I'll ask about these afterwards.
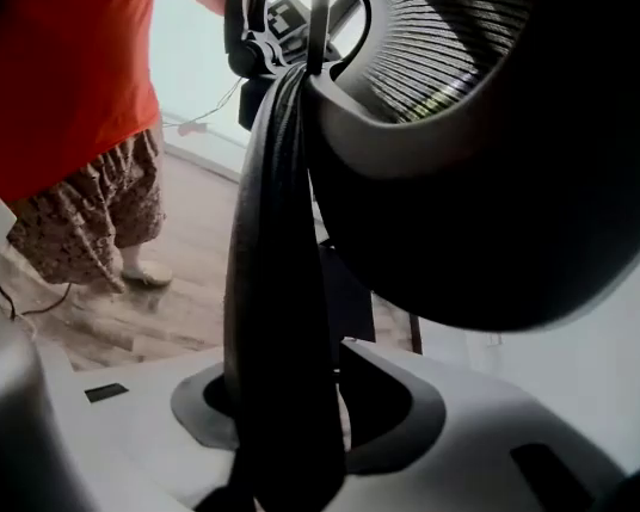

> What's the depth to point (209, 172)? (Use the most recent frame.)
107.5 cm.
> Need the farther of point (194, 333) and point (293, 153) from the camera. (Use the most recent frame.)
Point (194, 333) is the farther one.
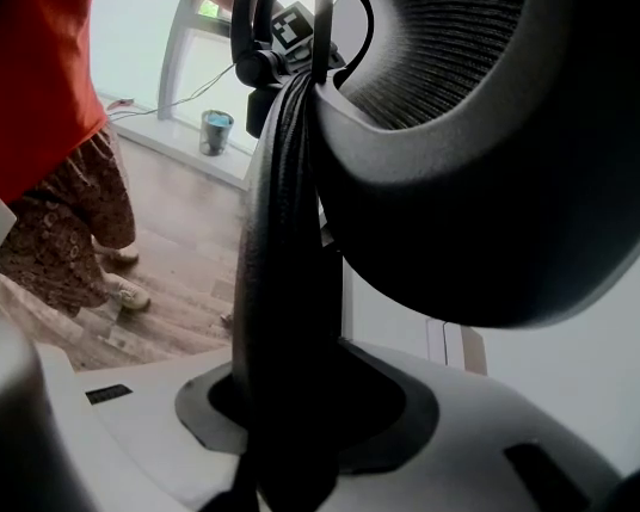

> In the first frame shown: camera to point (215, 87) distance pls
Point (215, 87) sits about 85.9 cm away.
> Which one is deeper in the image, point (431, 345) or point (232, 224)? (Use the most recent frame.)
It would be point (232, 224).
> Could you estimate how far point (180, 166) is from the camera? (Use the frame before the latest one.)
About 95.2 cm.
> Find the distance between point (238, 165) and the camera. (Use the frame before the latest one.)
Depth: 116.2 cm.
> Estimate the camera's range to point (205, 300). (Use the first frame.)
Close to 80.1 cm.
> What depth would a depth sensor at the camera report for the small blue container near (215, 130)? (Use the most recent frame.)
94.9 cm or so.
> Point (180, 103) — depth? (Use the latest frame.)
Roughly 89.3 cm from the viewpoint.
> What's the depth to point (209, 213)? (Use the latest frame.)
Somewhere near 103.6 cm.
